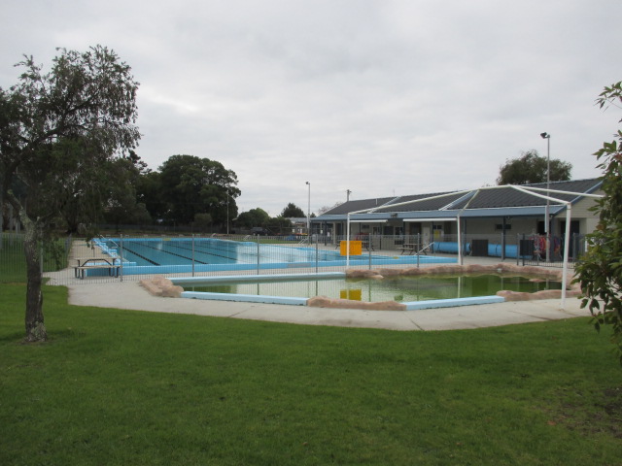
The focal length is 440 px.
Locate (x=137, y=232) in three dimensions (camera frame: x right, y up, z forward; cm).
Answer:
(-2644, 7, 6744)

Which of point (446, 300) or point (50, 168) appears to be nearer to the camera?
point (50, 168)

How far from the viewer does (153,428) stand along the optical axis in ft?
12.9

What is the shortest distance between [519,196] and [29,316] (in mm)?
32232

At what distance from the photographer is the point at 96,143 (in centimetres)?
661

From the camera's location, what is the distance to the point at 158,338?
23.4 ft

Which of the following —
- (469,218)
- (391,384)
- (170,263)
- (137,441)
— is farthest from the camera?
(469,218)

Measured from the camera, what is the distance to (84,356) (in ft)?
20.0

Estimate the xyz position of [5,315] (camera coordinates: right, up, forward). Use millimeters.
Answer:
(-6227, -1673, 9016)

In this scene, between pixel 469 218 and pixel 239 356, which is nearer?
pixel 239 356

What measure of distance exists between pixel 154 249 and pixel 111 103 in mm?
36198

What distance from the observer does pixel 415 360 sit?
6.01 m

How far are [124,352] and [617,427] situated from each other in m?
5.87

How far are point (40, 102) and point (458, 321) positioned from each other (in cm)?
839

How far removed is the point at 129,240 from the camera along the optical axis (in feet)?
172

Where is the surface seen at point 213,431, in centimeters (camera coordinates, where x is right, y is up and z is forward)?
(-86, -174, 388)

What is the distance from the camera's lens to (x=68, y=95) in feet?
21.6

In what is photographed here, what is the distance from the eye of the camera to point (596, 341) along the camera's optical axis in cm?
715

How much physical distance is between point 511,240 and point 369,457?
29678 mm

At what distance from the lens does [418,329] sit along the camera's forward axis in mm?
8367

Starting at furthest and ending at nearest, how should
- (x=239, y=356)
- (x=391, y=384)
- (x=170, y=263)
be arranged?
(x=170, y=263), (x=239, y=356), (x=391, y=384)

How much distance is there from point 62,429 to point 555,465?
411 centimetres

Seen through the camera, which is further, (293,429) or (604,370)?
(604,370)
